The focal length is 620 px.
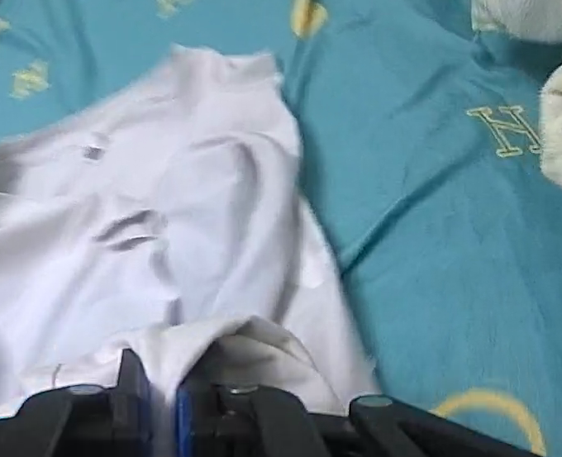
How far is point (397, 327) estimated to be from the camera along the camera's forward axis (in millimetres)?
286

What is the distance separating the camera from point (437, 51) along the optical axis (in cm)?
39.8

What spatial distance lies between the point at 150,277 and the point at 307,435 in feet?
0.83

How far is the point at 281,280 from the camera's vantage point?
11.83 inches

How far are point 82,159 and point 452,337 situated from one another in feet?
0.98

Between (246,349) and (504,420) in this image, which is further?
(504,420)

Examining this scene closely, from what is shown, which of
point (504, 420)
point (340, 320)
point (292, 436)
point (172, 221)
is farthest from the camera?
point (172, 221)

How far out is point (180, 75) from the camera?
1.368 ft

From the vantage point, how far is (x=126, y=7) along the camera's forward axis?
58.6 centimetres

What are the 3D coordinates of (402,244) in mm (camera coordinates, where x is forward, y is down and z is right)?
(313, 8, 63)

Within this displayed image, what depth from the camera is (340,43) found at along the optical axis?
424 millimetres

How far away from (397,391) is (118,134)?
275mm

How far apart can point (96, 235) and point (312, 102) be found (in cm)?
16.4

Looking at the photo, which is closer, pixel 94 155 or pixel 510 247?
pixel 510 247

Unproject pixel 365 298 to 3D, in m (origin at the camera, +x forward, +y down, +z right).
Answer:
(0.300, 0.034, 0.042)

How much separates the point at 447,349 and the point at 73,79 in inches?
16.66

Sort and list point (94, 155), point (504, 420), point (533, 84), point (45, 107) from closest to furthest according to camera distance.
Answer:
point (504, 420), point (533, 84), point (94, 155), point (45, 107)

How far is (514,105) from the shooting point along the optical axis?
0.37m

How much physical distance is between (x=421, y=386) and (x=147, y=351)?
0.558 ft

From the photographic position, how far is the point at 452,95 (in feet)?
1.22

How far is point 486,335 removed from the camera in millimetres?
272

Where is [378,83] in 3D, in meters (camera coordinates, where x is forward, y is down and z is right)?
(0.391, -0.093, 0.066)

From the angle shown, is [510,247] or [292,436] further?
[510,247]
